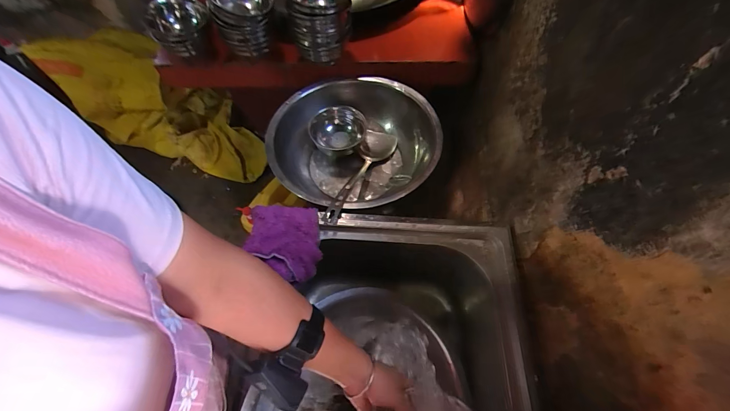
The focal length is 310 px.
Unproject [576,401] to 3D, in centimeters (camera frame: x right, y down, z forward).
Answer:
(26.8, 24.9, 39.1)

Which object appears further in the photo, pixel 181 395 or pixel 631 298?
pixel 631 298

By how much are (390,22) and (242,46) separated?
372 millimetres

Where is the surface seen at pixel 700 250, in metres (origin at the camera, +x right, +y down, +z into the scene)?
(0.270, 0.036, 0.248)

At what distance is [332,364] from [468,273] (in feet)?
1.03

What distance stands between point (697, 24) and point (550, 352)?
0.41m

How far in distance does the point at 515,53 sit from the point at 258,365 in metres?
0.66

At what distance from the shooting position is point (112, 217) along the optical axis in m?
0.20

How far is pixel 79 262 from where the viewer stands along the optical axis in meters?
0.16

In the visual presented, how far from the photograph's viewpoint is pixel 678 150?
0.27 metres

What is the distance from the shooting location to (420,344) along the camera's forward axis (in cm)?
45.5

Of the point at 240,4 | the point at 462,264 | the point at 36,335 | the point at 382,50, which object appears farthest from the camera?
the point at 382,50

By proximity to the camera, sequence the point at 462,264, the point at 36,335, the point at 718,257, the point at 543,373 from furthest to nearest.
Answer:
the point at 462,264
the point at 543,373
the point at 718,257
the point at 36,335

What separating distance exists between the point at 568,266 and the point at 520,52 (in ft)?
1.26

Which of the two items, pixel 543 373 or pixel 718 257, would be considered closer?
pixel 718 257

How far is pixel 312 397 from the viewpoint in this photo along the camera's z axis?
533 millimetres

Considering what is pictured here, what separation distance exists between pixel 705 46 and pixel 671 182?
110 millimetres

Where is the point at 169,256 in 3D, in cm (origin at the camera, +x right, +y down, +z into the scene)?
(-14.9, 3.9, 23.4)

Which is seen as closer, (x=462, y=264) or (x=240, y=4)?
(x=462, y=264)

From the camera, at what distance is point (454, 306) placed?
62.8 centimetres

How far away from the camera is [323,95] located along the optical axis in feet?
2.72

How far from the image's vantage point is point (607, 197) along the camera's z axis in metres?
0.35

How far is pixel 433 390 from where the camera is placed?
40.9 centimetres
